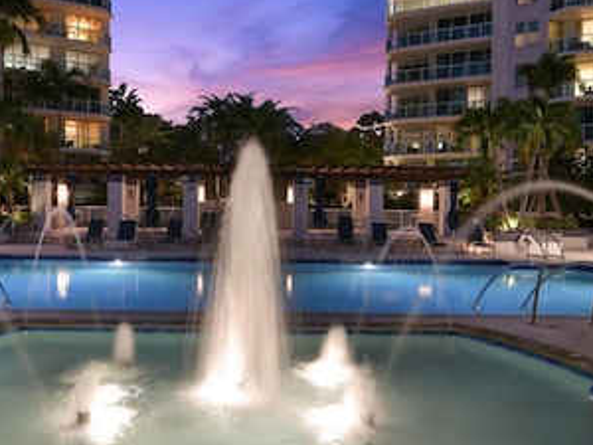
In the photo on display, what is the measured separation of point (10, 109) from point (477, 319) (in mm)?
27770

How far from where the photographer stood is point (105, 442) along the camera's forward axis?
668 centimetres

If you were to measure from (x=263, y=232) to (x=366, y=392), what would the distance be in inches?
167

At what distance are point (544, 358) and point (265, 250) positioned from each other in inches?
183

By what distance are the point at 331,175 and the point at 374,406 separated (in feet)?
92.0

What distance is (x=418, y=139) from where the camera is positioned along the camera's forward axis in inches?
2229

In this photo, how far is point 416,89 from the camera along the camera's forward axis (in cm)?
5547

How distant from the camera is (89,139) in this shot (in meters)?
56.2

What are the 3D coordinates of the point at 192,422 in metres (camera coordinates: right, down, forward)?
(-1.11, 2.12, 7.33)

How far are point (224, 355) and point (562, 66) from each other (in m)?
34.1

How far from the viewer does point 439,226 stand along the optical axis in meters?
34.8

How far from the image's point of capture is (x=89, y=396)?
7.46 metres

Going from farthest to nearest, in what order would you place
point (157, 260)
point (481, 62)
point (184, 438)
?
point (481, 62)
point (157, 260)
point (184, 438)

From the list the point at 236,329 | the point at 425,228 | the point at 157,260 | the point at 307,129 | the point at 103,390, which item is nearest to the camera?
the point at 103,390

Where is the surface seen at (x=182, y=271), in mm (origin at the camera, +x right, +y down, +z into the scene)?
(-3689, 1591, 22089)

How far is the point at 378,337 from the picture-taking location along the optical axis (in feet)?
36.5

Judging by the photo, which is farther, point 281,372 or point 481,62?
point 481,62

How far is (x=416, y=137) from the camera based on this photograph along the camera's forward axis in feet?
186

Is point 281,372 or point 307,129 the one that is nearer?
point 281,372

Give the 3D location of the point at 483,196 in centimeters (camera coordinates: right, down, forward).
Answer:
(918, -129, 3486)

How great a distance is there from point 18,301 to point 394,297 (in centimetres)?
868

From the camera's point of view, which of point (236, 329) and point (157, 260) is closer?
point (236, 329)

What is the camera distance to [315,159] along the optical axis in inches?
2510
